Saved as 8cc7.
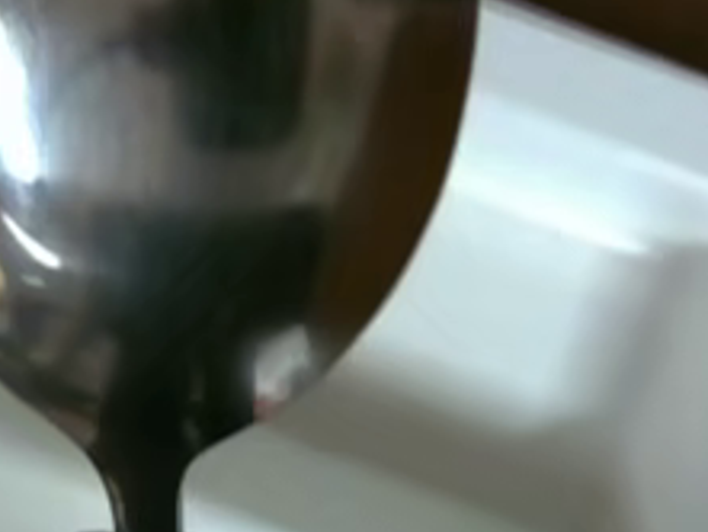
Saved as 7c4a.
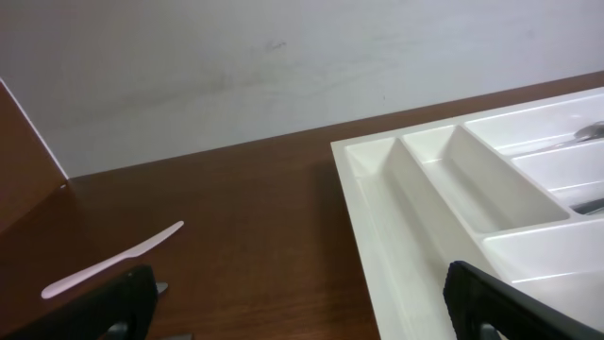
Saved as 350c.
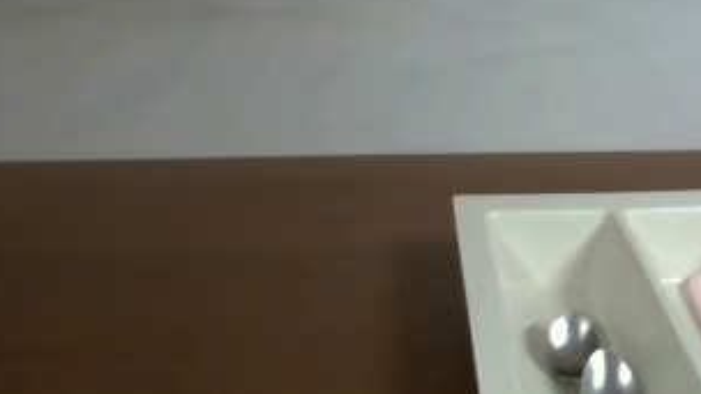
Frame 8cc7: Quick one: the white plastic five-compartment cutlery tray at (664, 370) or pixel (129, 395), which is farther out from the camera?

The farther one is the white plastic five-compartment cutlery tray at (664, 370).

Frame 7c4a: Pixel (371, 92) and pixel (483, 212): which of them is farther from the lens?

Pixel (371, 92), I'd say.

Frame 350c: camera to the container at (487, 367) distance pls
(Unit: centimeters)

Approximately 30.2 cm.

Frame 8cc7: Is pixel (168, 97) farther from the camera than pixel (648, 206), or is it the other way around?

It would be pixel (648, 206).

